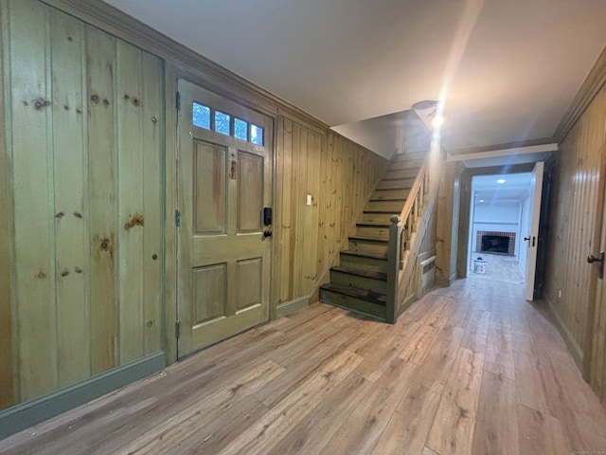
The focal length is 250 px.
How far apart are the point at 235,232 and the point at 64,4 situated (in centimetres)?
163

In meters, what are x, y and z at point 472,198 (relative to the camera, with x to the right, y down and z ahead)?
(3.43, -0.59, 5.08)

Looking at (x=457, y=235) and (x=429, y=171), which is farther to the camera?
(x=457, y=235)

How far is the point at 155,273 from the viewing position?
173 centimetres

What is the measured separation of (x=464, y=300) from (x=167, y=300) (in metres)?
3.73

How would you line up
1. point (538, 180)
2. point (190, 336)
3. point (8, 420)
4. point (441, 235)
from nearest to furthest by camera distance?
point (8, 420) < point (190, 336) < point (538, 180) < point (441, 235)

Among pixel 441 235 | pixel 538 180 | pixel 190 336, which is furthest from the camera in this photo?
pixel 441 235

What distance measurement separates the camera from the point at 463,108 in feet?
8.46

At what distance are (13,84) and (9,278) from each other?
0.92m

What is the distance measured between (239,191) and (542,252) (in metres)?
4.54

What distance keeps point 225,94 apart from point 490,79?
2128 millimetres

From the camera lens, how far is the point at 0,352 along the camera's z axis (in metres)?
1.19

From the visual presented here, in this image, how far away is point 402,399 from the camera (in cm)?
154

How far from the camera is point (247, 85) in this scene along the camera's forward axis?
2.13 meters

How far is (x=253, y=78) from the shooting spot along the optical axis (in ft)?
6.78

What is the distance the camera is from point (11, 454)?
114 centimetres

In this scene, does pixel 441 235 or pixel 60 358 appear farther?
pixel 441 235

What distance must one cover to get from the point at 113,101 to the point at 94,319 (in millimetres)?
1296

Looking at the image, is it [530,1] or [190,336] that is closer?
[530,1]

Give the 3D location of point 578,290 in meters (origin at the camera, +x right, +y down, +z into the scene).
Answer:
(2.38, 0.54, 2.17)

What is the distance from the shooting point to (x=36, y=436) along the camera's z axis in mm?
1239

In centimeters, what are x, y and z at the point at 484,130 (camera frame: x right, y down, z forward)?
(230, -123, 317)

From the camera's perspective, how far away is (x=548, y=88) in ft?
6.91
